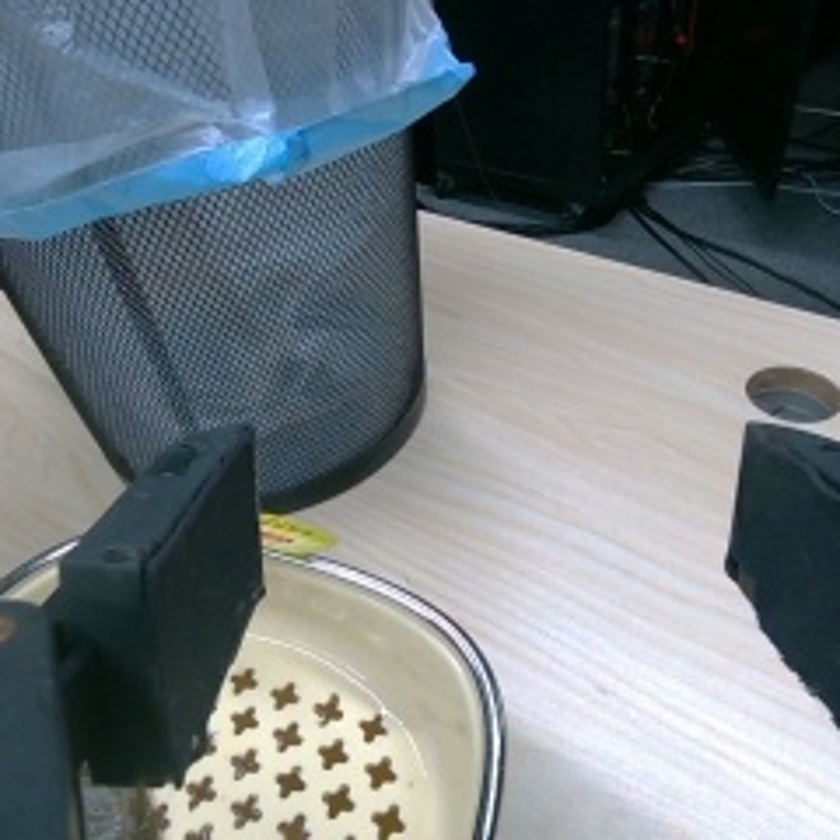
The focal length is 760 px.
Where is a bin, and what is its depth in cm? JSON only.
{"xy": [211, 330], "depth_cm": 30.9}
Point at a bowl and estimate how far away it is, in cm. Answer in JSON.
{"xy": [355, 733], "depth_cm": 18.4}
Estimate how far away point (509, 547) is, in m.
0.35
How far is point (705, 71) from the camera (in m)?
2.06
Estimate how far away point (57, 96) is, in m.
0.23
